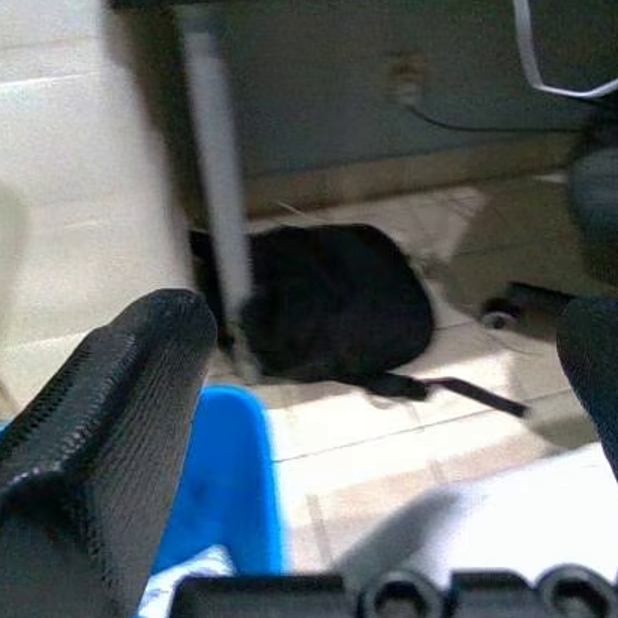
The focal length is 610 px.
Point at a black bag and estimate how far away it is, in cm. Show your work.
Position in the image: (323, 296)
Edges: (377, 394), (398, 250)
Span in pixels = sqrt((398 - 377)^2 + (394 - 250)^2) = 146 px
Actual span ≈ 24.3 cm
Distance from the camera = focal length * actual span / span in pixels = 610 * 24.3 / 146 = 101.5 cm
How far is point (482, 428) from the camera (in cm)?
91.1
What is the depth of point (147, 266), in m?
0.752
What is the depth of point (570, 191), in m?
0.737
